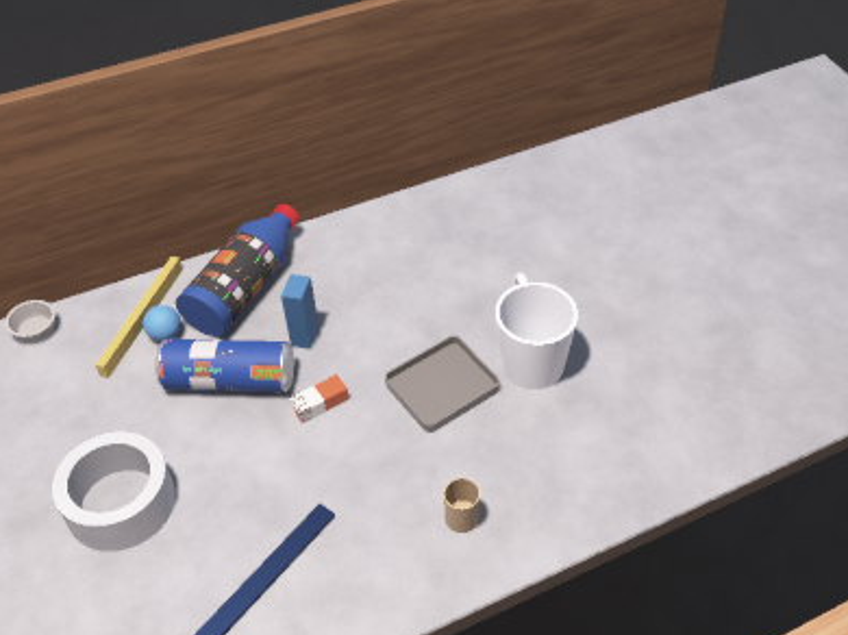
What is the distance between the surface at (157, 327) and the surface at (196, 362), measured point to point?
Roughly 84 mm
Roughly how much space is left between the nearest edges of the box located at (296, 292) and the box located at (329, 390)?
Roughly 59 mm
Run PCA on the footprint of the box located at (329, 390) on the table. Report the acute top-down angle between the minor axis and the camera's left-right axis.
Roughly 60 degrees
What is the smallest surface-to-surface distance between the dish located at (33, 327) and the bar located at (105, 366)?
Roughly 75 mm
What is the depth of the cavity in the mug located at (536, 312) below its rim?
Roughly 85 mm
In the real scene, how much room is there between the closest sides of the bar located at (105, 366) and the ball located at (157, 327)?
Roughly 9 mm
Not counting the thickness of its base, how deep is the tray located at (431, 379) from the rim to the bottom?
Roughly 11 mm
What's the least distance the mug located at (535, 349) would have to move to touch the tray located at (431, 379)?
Roughly 12 mm
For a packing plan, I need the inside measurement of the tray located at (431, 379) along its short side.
Roughly 81 mm
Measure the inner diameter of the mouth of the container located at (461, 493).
Roughly 32 mm
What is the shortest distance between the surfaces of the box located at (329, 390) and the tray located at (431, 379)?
Roughly 41 mm
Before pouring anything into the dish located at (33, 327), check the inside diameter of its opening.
Roughly 45 mm
